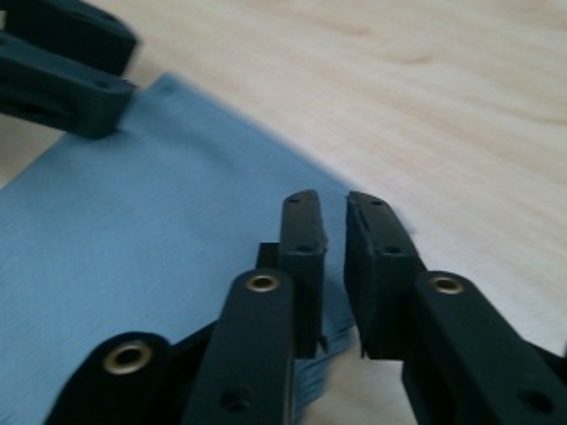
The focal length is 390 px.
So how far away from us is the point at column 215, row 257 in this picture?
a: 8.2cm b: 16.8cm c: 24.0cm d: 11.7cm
d
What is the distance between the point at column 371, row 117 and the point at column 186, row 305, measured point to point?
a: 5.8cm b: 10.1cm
b
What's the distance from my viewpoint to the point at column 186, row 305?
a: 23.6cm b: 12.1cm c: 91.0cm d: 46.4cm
b
